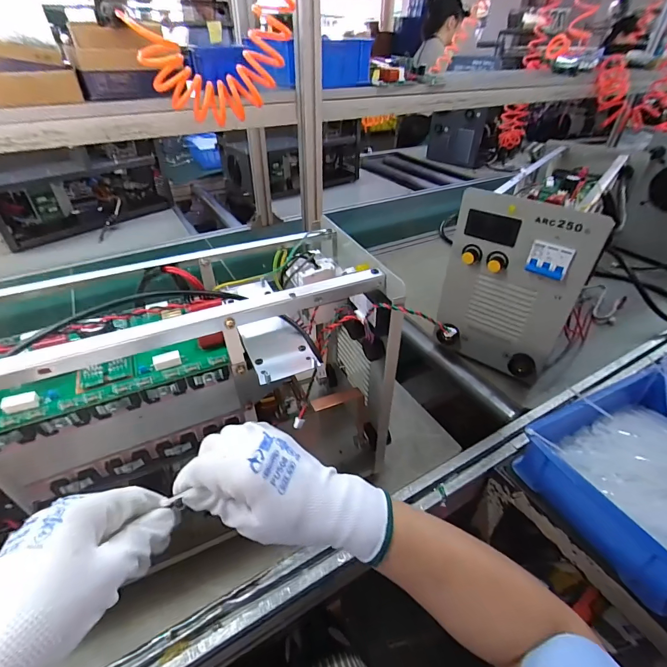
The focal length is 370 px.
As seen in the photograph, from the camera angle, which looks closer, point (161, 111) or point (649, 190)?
point (161, 111)

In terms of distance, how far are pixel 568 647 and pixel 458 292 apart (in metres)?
0.490

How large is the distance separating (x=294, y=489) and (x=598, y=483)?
1.404 feet

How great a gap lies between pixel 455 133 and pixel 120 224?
5.250 ft

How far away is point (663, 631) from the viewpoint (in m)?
0.392

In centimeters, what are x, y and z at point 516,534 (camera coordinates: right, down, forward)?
(36.5, 40.1, 73.9)

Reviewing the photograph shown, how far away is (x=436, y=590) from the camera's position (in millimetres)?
294

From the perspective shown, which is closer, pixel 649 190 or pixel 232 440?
pixel 232 440

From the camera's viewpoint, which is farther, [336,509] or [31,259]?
[31,259]

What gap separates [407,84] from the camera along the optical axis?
0.908 m

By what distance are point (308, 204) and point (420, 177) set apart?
1.362 meters

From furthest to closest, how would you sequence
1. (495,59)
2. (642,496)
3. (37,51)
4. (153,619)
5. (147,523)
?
1. (495,59)
2. (37,51)
3. (642,496)
4. (153,619)
5. (147,523)

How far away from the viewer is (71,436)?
61.9cm

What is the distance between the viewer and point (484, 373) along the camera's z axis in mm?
687

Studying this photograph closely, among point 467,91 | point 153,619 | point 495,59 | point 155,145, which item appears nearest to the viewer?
point 153,619

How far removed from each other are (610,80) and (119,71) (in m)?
1.503

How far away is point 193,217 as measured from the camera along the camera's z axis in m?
1.863

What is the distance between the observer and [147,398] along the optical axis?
0.328m

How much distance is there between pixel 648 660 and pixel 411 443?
1.570 ft

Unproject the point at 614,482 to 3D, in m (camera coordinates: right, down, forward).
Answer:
(0.358, 0.189, 0.472)

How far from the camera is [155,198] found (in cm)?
139.9

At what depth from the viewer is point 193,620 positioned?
0.403 meters

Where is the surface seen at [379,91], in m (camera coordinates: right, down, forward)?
(0.107, -0.563, 0.862)
